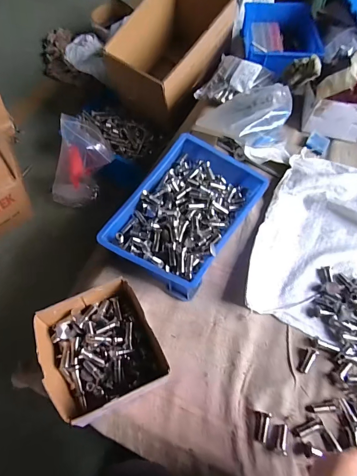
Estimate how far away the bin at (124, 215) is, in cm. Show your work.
Endpoints: (220, 151), (140, 267)
Real span ≈ 23.9 cm
Span in the image = √((220 − 140)² + (267 − 151)²) = 141 px
Focal length ≈ 320 px
Depth = focal length × real span / span in the image = 320 × 23.9 / 141 = 54.2 cm
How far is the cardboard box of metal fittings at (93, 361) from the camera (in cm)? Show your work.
Endpoints: (69, 297), (120, 404)
Real span ≈ 16.2 cm
Span in the image = √((120 − 69)² + (404 − 297)²) = 119 px
Depth = focal length × real span / span in the image = 320 × 16.2 / 119 = 43.6 cm
